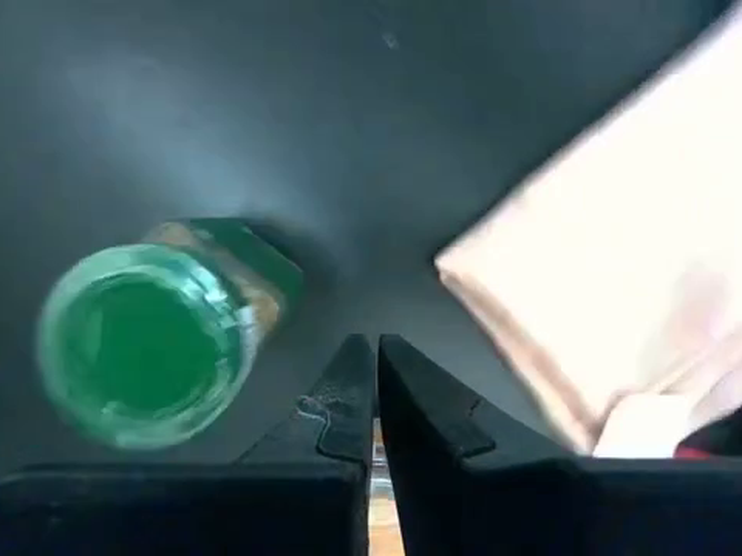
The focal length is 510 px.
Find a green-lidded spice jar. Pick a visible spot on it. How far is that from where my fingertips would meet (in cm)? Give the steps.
Where the fingertips would meet: pixel (384, 362), depth ≈ 10.9 cm
Green-lidded spice jar: pixel (146, 355), depth ≈ 10.8 cm
Ahead = object depth - fingertip depth = 10.8 - 10.9 = -0.1 cm
Right of the fingertips ≈ -5.1 cm
Down from the fingertips ≈ -0.1 cm
Distance = sqrt(ahead^2 + right^2 + down^2) = sqrt((-0.1)^2 + (-5.1)^2 + (-0.1)^2) = 5.1 cm
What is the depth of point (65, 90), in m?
0.216
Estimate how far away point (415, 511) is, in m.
0.077
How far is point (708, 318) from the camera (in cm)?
19.5
